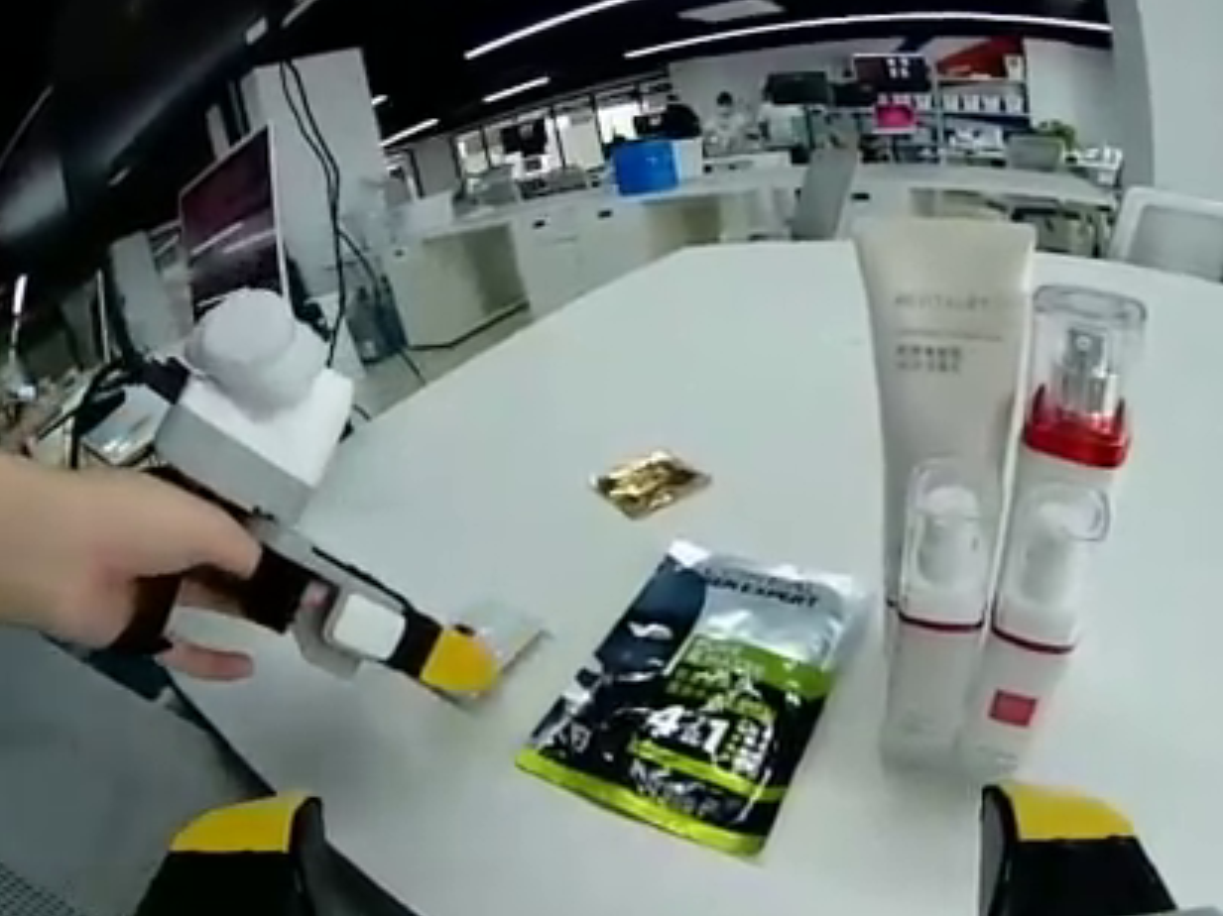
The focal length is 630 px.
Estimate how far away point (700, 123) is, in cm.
480.4
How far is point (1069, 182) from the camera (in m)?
2.063
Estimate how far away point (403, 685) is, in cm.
30.5
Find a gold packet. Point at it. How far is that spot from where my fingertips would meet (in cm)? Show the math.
Where the fingertips would meet: at (703, 778), depth ≈ 12.8 cm
Gold packet: at (653, 480), depth ≈ 43.1 cm
Forward = object depth - fingertip depth = 43.1 - 12.8 = 30.3 cm
Right of the fingertips ≈ -1.0 cm
Down from the fingertips ≈ -8.5 cm
Straight-line distance = √(forward² + right² + down²) = √(30.3² + (-1.0)² + (-8.5)²) = 31.5 cm
